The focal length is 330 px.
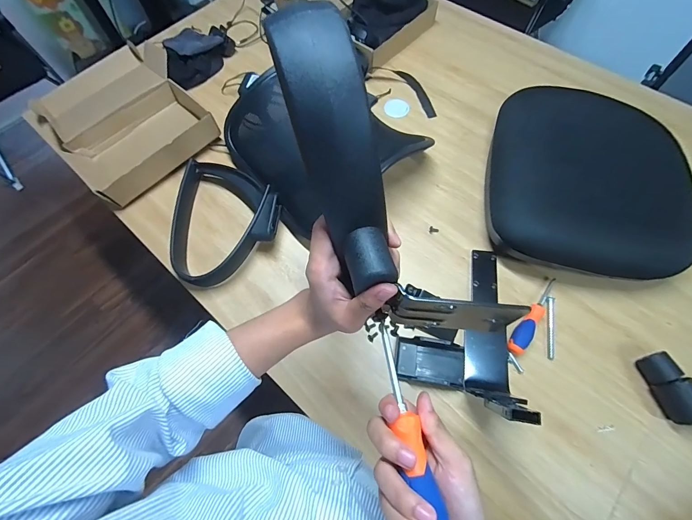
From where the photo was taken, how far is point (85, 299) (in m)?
1.608

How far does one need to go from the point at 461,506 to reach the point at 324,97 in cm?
29.7

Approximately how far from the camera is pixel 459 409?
1.996ft

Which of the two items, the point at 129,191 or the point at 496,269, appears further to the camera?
the point at 129,191

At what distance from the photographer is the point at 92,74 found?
0.962 m

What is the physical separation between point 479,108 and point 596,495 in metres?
0.854

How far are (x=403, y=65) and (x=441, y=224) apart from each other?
1.801 ft

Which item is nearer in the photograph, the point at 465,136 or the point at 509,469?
the point at 509,469

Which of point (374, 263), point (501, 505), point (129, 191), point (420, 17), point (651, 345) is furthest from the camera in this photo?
point (420, 17)

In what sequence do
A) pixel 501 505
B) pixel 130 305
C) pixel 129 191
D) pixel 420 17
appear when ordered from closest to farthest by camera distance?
pixel 501 505, pixel 129 191, pixel 420 17, pixel 130 305

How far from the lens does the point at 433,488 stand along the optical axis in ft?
0.813

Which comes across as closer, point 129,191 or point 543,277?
point 543,277

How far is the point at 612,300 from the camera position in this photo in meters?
0.667

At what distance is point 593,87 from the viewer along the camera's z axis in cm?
90.5

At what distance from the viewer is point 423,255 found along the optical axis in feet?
2.373

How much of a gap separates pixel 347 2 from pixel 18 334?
200.0 centimetres

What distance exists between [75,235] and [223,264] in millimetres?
1573

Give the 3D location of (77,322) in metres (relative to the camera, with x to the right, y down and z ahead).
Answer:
(-1.287, 0.295, 1.586)

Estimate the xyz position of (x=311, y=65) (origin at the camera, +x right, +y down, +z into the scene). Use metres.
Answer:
(-0.020, -0.116, 0.194)

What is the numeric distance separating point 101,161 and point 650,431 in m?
1.352

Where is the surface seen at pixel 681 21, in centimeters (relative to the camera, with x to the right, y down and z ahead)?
(153.2, -108.9, 150.6)

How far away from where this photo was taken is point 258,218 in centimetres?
69.6

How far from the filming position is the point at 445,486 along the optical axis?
257mm
